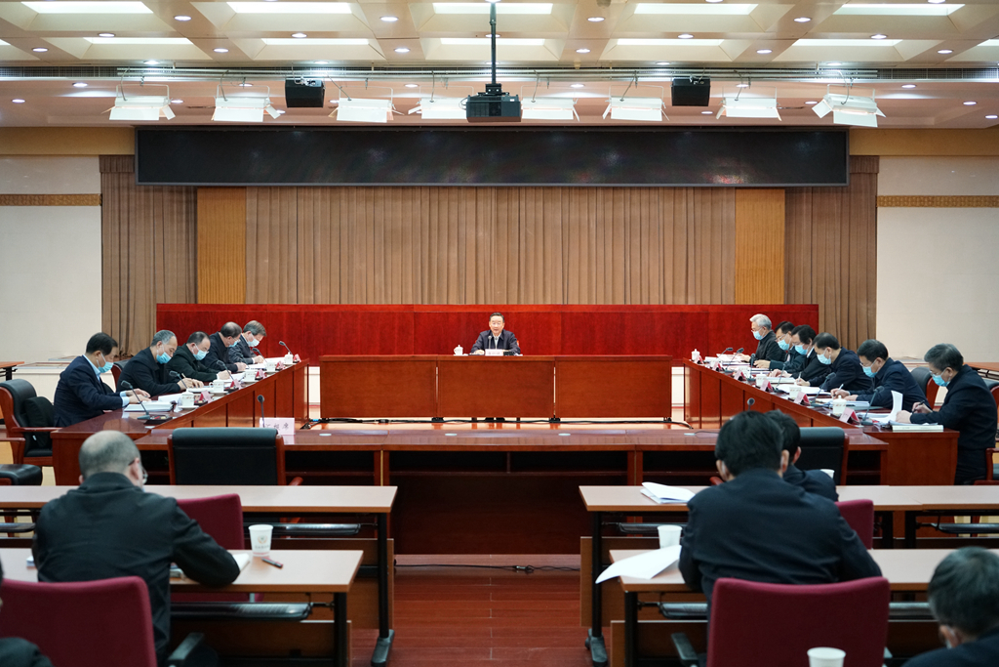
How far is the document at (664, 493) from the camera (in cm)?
623.4
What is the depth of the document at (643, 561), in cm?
444.6
